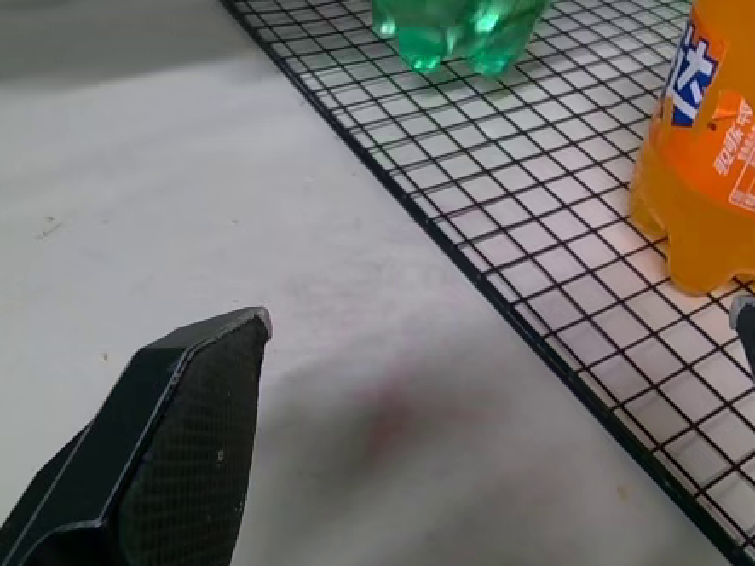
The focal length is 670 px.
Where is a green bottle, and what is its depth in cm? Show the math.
Position in the image: (447, 9)
Opposite edges: (372, 6), (536, 22)
Apparent span = √((536 - 372)² + (22 - 6)²) = 165 px
Actual span ≈ 5.7 cm
Depth = focal length × actual span / apparent span = 670 × 5.7 / 165 = 23.1 cm
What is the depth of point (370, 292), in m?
0.18
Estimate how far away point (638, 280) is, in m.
0.19
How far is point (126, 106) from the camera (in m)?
0.22
